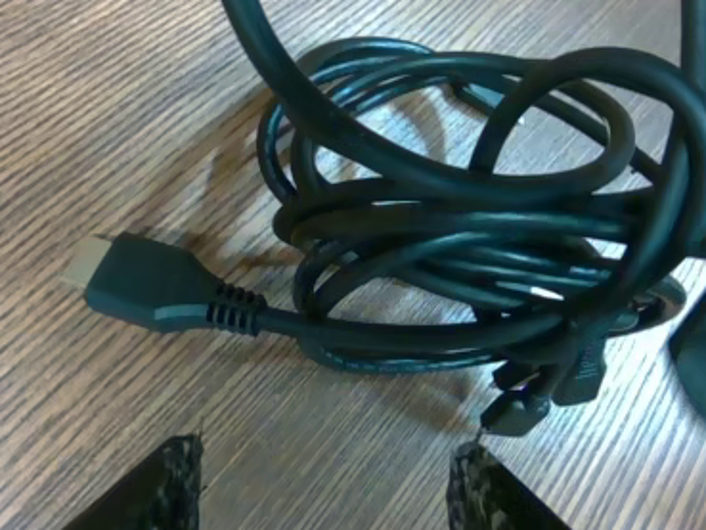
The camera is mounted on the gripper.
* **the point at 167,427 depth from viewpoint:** 16.4 cm
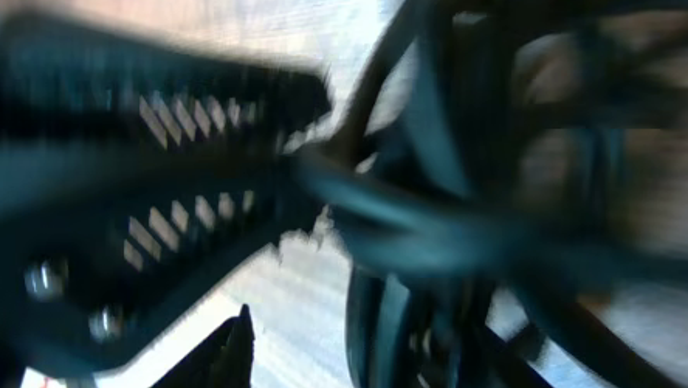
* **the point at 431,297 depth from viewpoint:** 10.7 cm
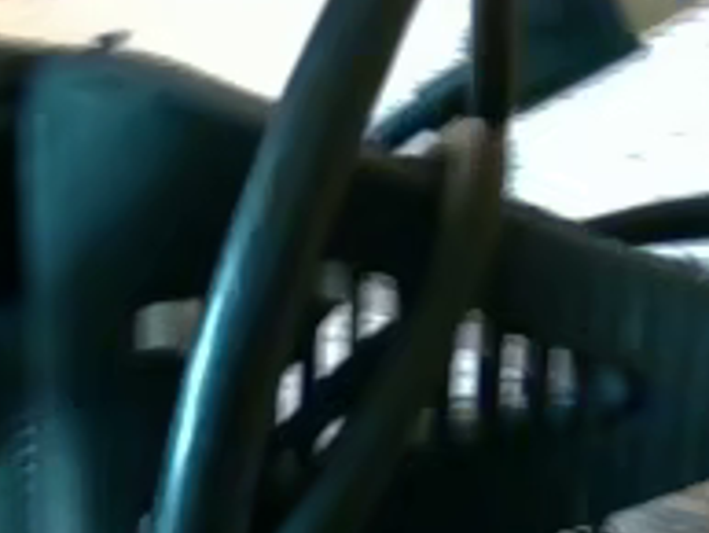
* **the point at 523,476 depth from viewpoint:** 12.3 cm
